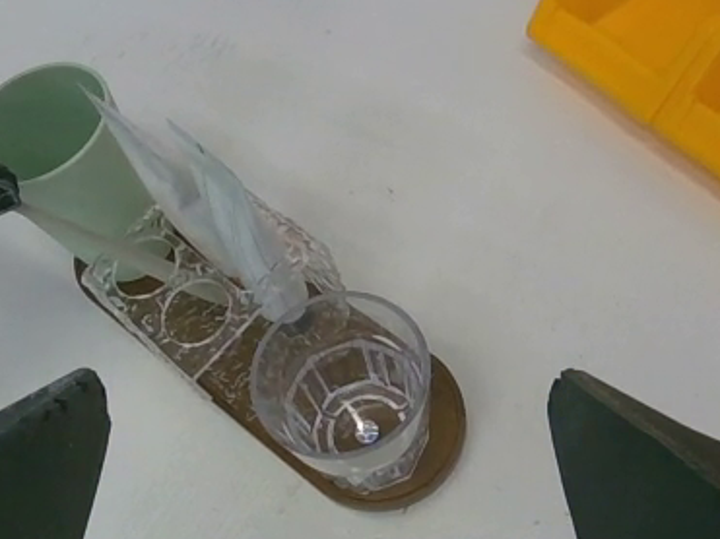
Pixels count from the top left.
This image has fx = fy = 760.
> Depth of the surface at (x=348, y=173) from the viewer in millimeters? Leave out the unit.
549
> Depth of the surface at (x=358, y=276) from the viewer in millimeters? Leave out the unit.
503
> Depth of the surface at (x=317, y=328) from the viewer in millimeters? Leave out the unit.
372
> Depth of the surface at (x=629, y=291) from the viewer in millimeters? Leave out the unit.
464
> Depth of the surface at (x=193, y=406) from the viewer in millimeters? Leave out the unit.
475
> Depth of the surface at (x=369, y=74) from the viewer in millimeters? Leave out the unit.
596
